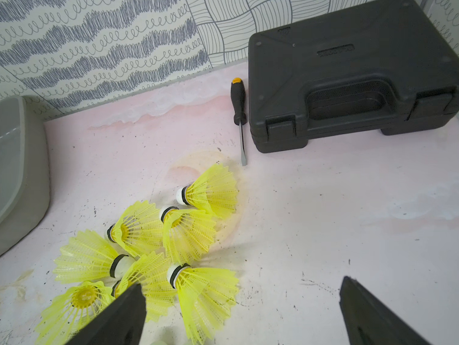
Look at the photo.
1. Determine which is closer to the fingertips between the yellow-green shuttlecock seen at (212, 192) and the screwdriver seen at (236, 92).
The yellow-green shuttlecock.
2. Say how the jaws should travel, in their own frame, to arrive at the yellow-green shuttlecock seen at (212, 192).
Left 34 mm, down 31 mm and forward 138 mm.
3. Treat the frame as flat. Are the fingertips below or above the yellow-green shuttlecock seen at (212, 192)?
Below.
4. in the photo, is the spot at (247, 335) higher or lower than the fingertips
Lower.
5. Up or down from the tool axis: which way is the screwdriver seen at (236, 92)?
Up.
